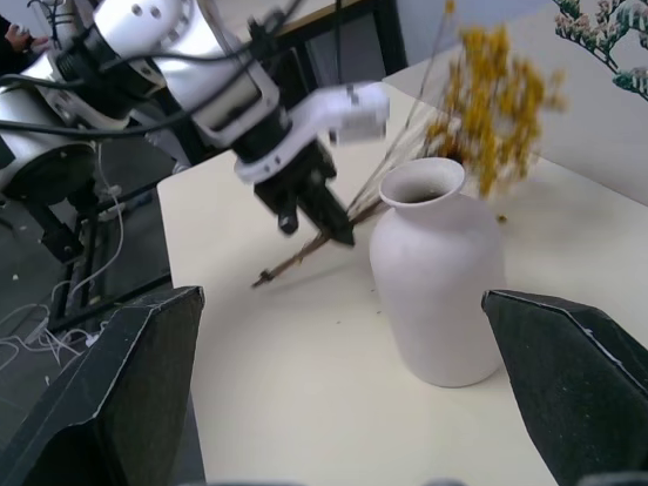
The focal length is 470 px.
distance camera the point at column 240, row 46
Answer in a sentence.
The point at column 240, row 46 sits about 293 mm away.
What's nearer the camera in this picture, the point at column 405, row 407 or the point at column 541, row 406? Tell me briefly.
Going with the point at column 541, row 406.
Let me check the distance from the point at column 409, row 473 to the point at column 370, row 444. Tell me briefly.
Best guess: 30 mm.
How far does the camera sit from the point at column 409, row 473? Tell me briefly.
Estimated at 273 mm.
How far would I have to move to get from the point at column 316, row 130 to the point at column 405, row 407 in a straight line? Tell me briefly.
200 mm
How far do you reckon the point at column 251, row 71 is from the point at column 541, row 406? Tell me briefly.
Estimated: 271 mm.
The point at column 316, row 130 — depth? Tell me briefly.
Looks like 331 mm.
